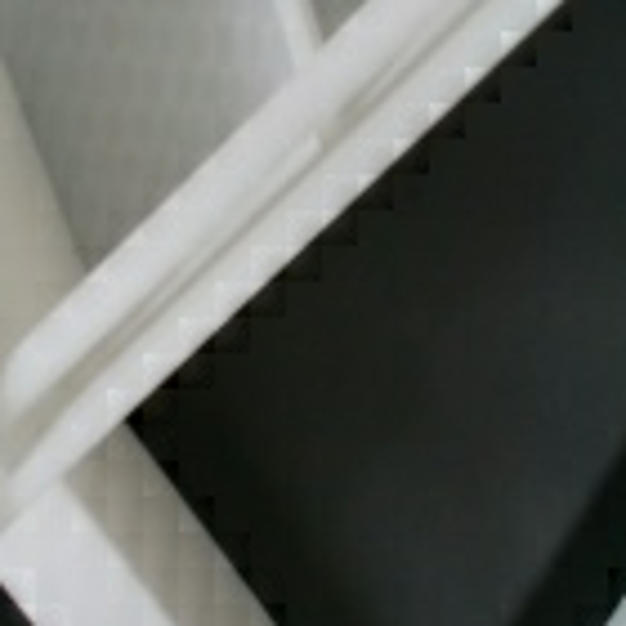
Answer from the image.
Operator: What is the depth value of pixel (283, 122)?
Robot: In this image, the depth of pixel (283, 122) is roughly 11.9 cm.
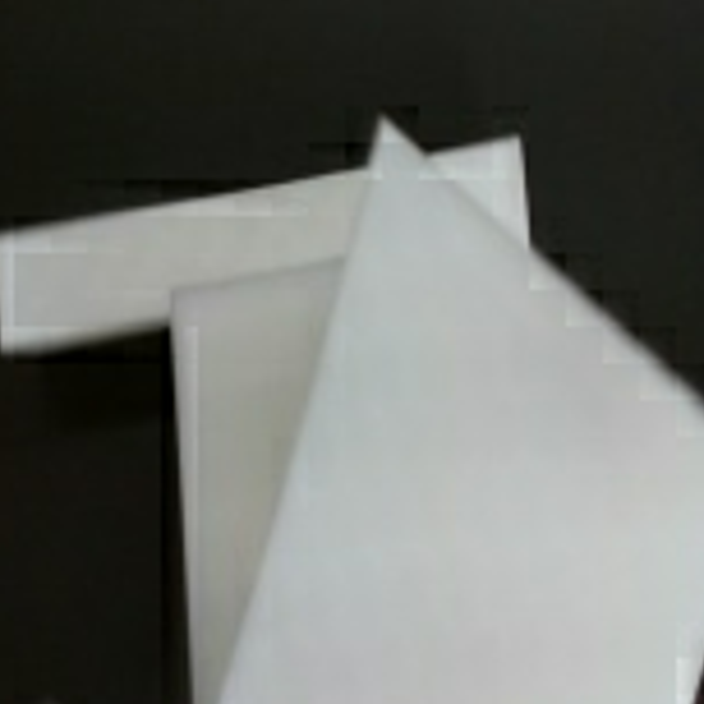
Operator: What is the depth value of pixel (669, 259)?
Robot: In this image, the depth of pixel (669, 259) is roughly 27.3 cm.
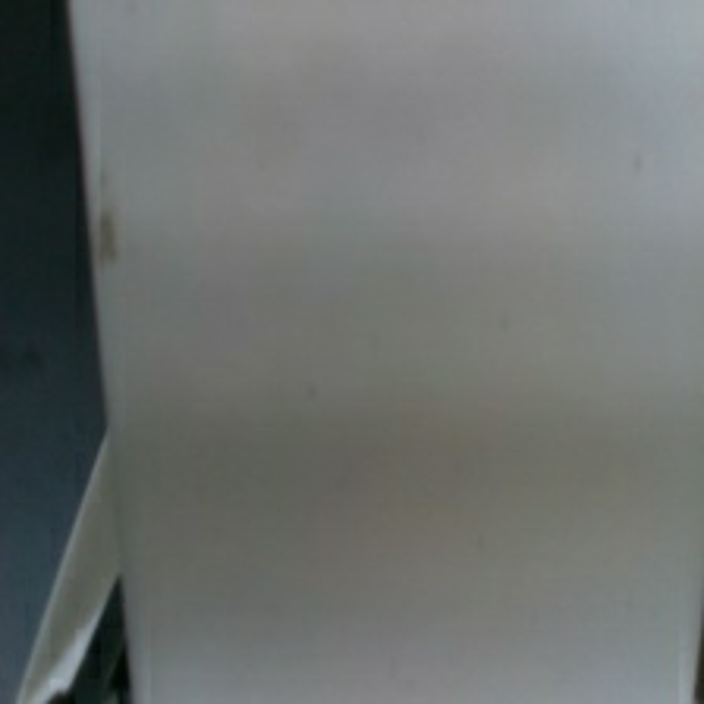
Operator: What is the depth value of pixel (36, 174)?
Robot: In this image, the depth of pixel (36, 174) is roughly 19.6 cm.
